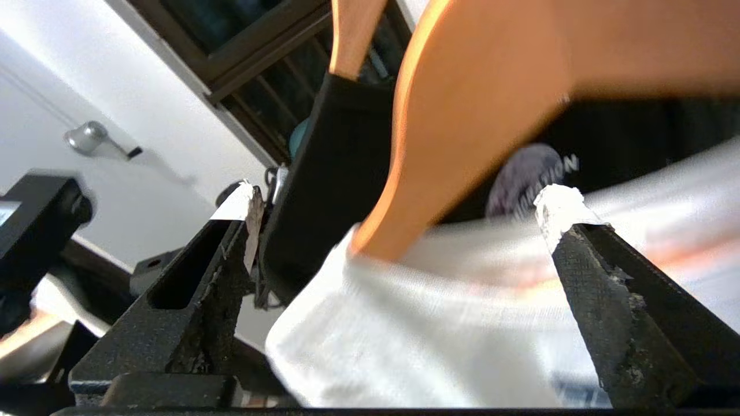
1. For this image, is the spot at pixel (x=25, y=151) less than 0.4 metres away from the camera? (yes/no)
No
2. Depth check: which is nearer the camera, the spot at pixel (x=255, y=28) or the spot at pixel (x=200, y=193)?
The spot at pixel (x=255, y=28)
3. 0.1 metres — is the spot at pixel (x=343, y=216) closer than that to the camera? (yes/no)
No
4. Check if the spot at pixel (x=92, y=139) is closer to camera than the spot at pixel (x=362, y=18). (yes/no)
No
